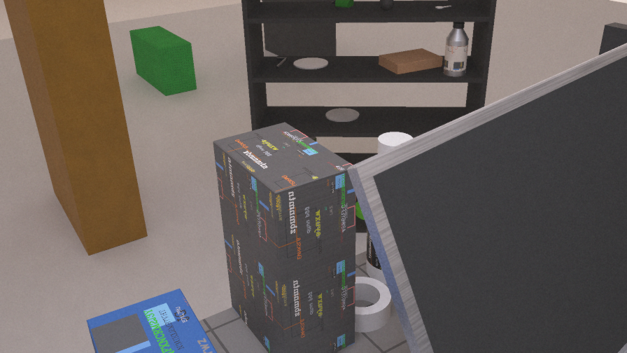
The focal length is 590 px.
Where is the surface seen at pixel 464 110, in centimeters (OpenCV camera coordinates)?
(47.3, -20.7, 185.8)

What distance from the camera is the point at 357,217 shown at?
6.370ft

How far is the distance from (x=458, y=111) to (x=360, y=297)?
1416 mm

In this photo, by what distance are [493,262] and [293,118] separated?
4.897ft

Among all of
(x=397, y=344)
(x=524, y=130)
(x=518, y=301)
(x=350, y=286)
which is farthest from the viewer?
(x=397, y=344)

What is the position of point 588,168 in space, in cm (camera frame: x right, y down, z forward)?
(20.7, -0.6, 44.5)

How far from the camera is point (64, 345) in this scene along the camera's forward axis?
1472 mm

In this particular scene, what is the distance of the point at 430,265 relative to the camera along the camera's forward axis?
1.107ft

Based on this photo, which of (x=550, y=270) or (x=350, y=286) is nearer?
(x=550, y=270)

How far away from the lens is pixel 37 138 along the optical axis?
2.618 meters

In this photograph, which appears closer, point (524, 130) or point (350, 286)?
point (524, 130)

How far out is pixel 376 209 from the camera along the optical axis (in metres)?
0.320

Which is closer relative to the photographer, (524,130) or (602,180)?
(524,130)

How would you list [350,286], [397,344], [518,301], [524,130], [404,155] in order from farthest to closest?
1. [397,344]
2. [350,286]
3. [524,130]
4. [518,301]
5. [404,155]

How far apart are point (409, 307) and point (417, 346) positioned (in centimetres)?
2.2

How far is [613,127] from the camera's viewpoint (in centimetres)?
47.3

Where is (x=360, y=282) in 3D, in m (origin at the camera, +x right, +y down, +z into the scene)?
(0.041, 0.094, 0.523)

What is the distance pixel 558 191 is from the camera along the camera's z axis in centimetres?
41.9

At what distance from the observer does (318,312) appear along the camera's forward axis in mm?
443

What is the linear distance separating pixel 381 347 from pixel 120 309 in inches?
8.10

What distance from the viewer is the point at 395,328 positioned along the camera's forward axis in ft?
1.632

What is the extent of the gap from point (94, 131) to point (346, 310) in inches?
54.69

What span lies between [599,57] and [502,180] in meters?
0.171
